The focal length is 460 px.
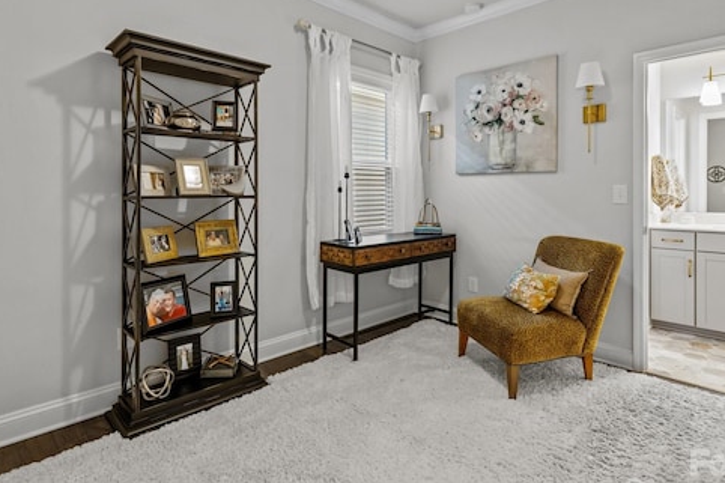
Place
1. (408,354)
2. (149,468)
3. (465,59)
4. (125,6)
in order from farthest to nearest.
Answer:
(465,59) > (408,354) > (125,6) > (149,468)

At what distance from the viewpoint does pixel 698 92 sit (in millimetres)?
4110

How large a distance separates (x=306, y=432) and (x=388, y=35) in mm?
3240

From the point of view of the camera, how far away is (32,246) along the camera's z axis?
224 centimetres

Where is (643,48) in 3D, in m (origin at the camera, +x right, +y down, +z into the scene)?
(1.83, -1.25, 2.94)

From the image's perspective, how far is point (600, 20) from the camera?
3103 millimetres

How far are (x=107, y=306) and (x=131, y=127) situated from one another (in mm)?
961

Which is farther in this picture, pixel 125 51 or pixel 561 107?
pixel 561 107

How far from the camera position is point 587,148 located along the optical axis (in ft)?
10.7

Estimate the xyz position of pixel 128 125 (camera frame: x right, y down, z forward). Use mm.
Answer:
(-1268, -632, 2485)

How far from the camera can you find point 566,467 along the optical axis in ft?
6.61

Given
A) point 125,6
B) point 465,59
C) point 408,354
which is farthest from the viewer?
point 465,59

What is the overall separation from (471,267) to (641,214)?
1.40 metres

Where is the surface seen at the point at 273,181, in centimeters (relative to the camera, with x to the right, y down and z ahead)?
(-62, -42, 319)

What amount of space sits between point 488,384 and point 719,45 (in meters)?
2.41

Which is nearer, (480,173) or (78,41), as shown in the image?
(78,41)

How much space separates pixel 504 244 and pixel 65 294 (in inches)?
119

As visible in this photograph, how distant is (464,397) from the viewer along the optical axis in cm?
265

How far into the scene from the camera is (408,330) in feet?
12.7

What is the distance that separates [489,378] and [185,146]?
2.30 meters

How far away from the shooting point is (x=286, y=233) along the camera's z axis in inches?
130

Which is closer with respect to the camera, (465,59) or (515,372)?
(515,372)

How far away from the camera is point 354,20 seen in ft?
12.0
